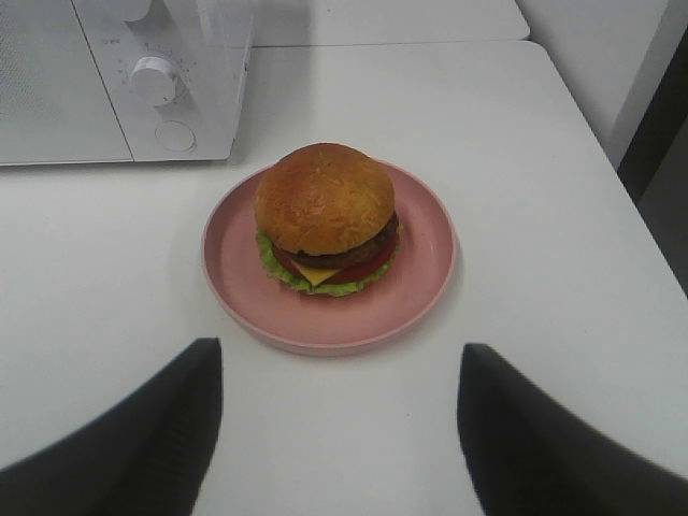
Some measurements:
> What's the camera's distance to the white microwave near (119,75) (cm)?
45.0 cm.
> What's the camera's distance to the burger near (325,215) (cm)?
36.6 cm.
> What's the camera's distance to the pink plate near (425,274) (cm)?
43.4 cm.
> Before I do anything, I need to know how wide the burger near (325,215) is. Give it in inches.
4.3 in.
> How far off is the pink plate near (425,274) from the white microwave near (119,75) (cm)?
30.1 cm.
